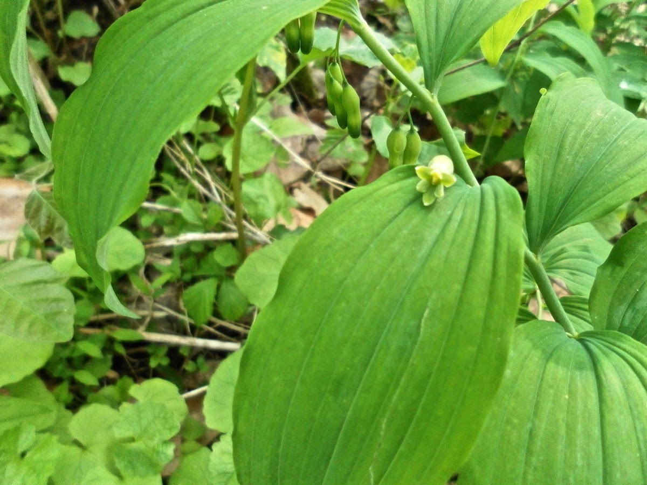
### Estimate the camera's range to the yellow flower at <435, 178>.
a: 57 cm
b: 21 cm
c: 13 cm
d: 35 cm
b

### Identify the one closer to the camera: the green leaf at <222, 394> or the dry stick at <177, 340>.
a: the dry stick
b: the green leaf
b

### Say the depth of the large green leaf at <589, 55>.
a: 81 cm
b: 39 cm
b

